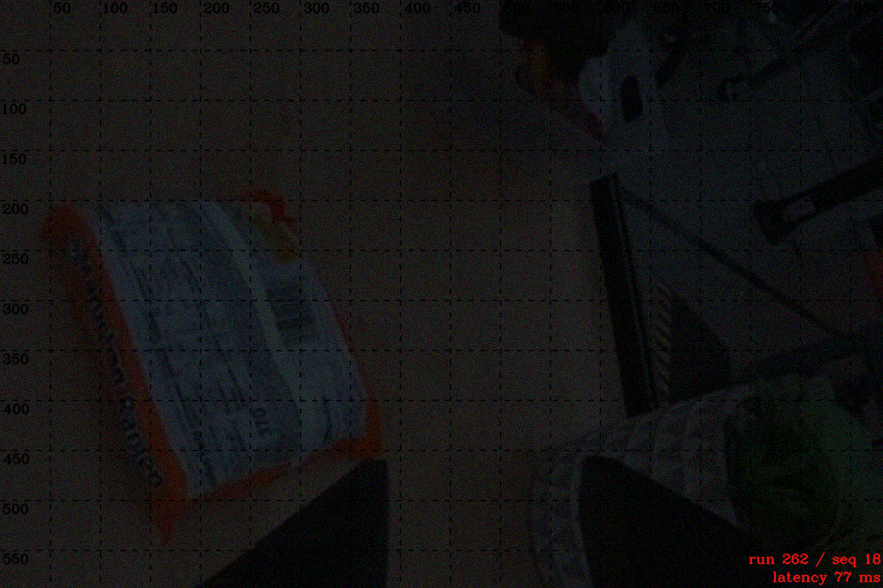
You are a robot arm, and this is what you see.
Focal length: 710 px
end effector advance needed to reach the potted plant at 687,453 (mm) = 217
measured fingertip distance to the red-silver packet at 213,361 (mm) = 193
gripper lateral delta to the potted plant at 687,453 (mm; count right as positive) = 125
